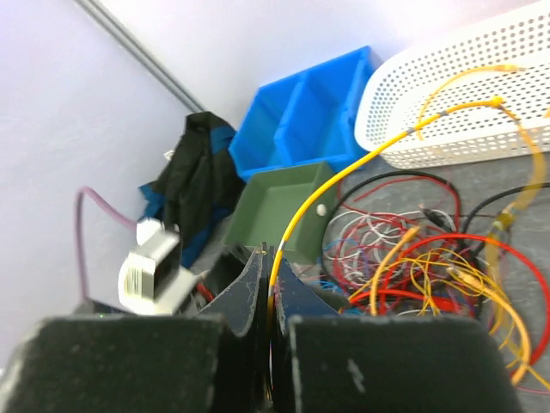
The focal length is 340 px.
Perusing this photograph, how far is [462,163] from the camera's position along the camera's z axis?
51.8 centimetres

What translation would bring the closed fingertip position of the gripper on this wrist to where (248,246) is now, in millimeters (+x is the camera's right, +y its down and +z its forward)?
(-49, 60, 547)

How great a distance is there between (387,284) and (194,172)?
1.620 feet

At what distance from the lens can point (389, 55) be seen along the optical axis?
2.166 ft

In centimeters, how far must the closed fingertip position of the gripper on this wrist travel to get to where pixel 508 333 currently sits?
36.6

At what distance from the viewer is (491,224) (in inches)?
17.52

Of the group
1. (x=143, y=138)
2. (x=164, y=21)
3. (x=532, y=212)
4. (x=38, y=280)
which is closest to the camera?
(x=532, y=212)

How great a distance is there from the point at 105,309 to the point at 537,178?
53.6cm

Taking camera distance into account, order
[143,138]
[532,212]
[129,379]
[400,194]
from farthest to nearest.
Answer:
[143,138]
[400,194]
[532,212]
[129,379]

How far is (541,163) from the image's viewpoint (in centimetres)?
44.8

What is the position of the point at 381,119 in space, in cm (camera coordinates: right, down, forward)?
(20.5, -16.6, 63.1)

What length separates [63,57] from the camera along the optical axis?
29.48 inches

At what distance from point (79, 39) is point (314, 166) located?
629 millimetres

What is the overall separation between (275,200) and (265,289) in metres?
0.656

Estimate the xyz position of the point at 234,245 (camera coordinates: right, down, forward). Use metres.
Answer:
(-0.037, 0.036, 0.320)

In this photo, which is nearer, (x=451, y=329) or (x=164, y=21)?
(x=451, y=329)

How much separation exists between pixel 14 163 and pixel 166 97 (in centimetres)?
40.8

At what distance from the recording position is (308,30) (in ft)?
2.211

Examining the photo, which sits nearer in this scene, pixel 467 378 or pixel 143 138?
pixel 467 378

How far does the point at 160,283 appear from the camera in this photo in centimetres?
26.0

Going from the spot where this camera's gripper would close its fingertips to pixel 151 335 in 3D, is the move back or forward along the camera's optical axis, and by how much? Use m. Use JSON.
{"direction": "back", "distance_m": 0.116}

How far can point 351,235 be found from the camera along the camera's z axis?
0.569 meters

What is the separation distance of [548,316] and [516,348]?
1.85 inches

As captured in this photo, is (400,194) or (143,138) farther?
(143,138)

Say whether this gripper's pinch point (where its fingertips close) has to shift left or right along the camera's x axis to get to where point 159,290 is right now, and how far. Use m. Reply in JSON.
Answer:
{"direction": "left", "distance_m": 0.087}

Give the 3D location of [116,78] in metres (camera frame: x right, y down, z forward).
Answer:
(-0.394, -0.322, 0.835)

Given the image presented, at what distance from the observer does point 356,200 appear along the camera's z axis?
2.002ft
